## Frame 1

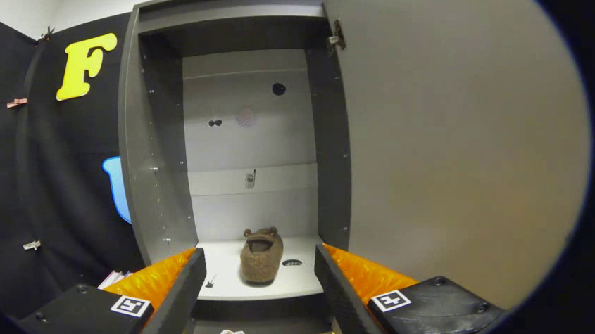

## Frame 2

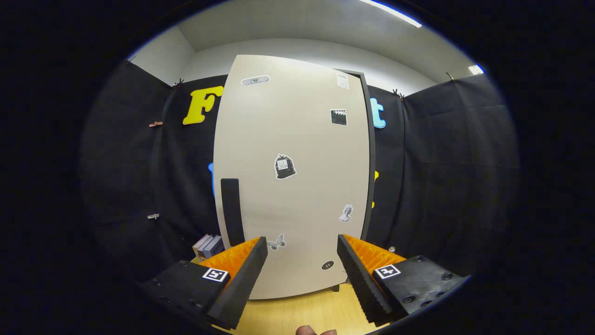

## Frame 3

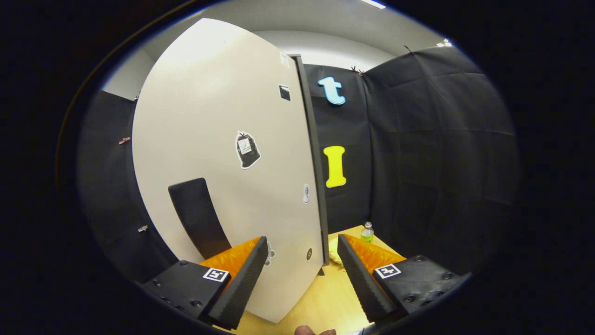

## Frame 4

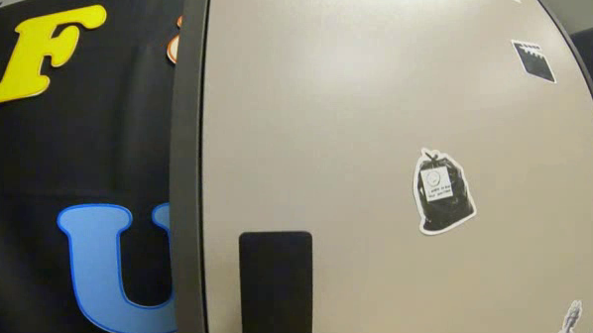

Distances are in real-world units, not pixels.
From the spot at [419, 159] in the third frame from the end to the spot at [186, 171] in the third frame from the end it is 152.2 centimetres.
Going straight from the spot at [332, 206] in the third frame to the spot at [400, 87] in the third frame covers 108.6 centimetres.
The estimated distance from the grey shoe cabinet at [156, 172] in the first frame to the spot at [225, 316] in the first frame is 45.3 centimetres.
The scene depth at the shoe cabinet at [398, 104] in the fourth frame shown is 20.0 centimetres.
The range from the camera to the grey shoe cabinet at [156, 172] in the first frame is 34.7 centimetres.
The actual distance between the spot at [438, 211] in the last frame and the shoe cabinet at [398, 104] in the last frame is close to 8.1 centimetres.
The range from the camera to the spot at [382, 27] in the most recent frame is 21.4 centimetres.
